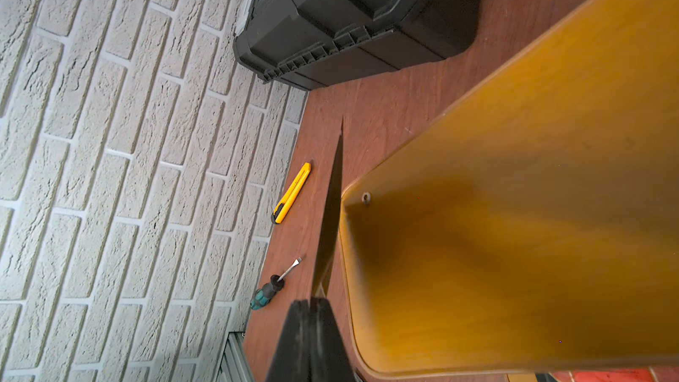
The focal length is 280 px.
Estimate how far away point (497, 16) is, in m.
0.288
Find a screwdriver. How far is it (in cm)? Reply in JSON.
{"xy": [272, 288], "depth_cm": 51.9}
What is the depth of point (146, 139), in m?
0.565
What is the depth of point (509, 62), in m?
0.121
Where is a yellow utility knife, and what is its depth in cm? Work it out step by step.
Pixel: (289, 198)
Endpoints: (274, 222), (309, 162)
Apparent size = √((309 - 274)² + (222 - 162)²) = 69 px
Actual size ≈ 14.7 cm
Distance = focal length · actual size / apparent size = 280 · 14.7 / 69 = 59.7 cm
